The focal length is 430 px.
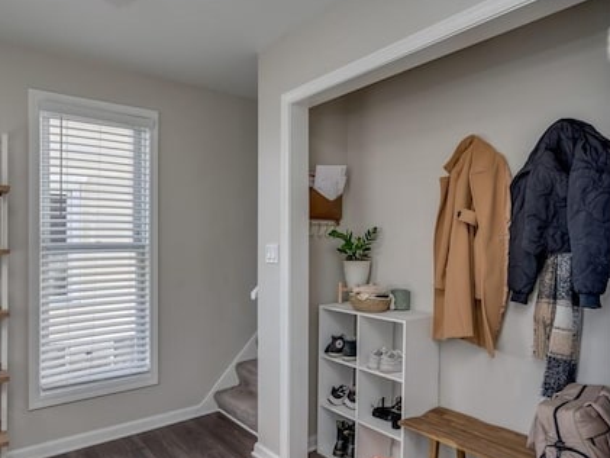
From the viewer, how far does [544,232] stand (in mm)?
2128

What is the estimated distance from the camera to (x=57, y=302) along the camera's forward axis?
272cm

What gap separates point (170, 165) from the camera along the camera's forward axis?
333 centimetres

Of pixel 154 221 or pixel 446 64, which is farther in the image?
pixel 154 221

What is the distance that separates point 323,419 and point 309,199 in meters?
1.46

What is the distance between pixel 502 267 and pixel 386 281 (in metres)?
0.76

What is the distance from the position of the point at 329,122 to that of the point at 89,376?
246 centimetres

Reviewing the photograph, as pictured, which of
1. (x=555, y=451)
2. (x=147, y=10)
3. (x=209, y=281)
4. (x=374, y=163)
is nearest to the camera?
(x=555, y=451)

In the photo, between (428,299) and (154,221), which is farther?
(154,221)

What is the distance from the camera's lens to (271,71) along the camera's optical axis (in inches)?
112

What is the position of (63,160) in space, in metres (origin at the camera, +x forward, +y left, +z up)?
(2.79, 1.66, 0.47)

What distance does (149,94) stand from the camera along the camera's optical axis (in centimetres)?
323

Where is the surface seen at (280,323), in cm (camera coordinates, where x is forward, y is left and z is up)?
(267, 16, -60)

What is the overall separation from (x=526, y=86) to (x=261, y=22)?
4.76 ft

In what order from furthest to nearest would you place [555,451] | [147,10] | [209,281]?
[209,281] → [147,10] → [555,451]

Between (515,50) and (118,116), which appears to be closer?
(515,50)

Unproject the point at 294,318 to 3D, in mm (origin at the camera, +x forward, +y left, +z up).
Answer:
(2616, 73, -548)

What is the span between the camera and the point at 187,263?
3408 mm

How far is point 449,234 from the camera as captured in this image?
2.47m

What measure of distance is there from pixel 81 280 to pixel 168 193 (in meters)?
0.93

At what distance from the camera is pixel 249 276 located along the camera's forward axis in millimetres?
3806

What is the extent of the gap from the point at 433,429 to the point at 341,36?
6.83ft

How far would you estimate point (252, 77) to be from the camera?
11.1 ft
